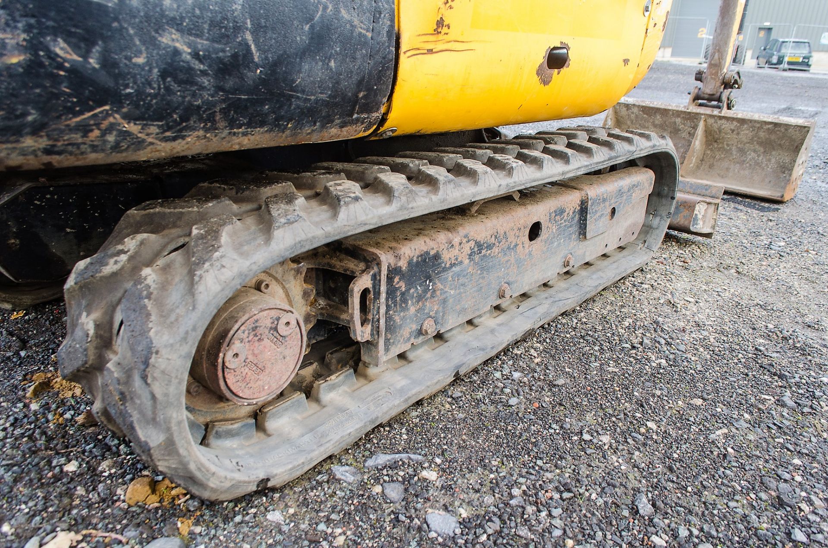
Tell me how far into the scene the undercarriage sits, measured from the camera. [meters] Just the number.
1.71
